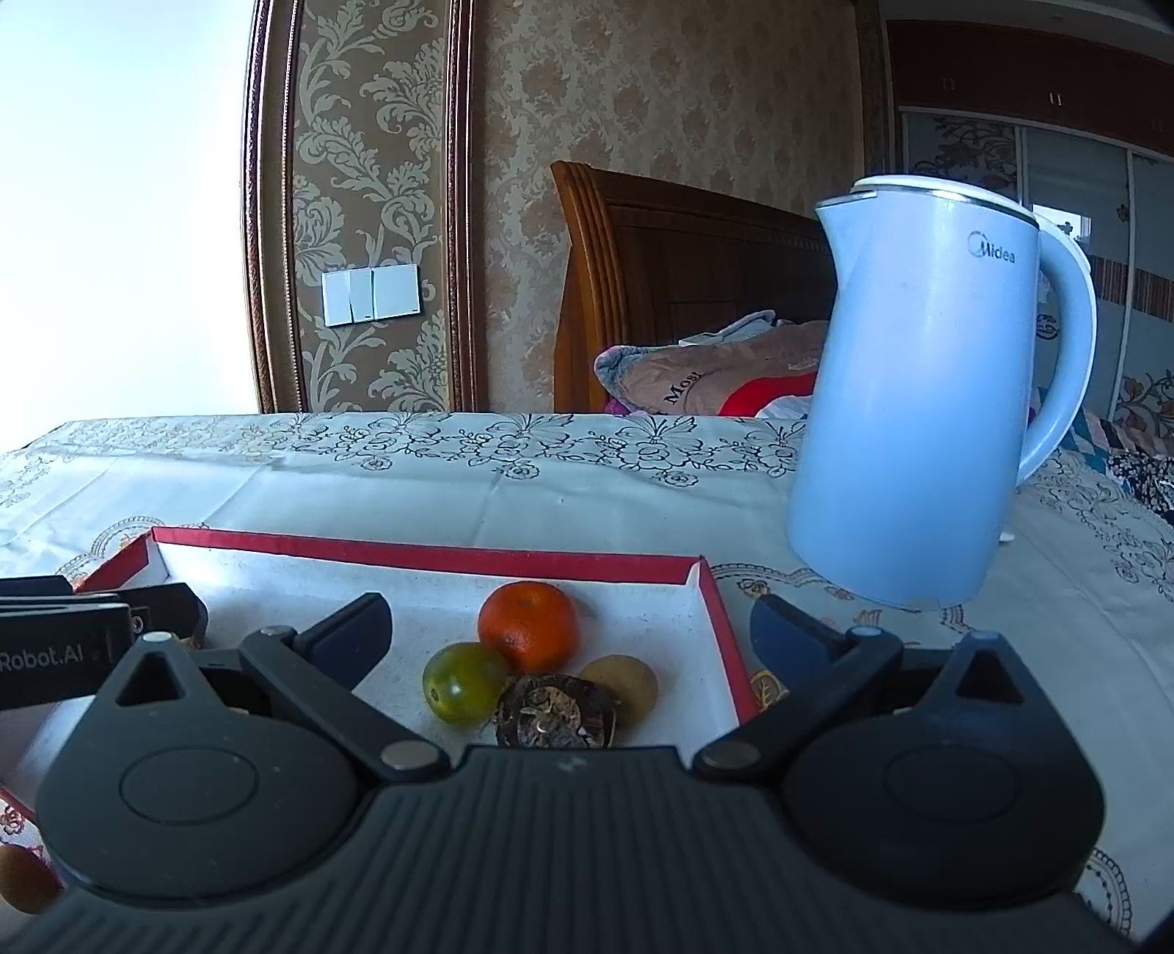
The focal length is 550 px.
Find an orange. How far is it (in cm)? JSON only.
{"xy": [527, 621], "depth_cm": 21.5}
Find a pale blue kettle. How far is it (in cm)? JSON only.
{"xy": [915, 455], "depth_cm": 24.7}
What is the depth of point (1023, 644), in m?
0.215
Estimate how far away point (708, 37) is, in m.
1.236
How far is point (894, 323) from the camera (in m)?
0.241
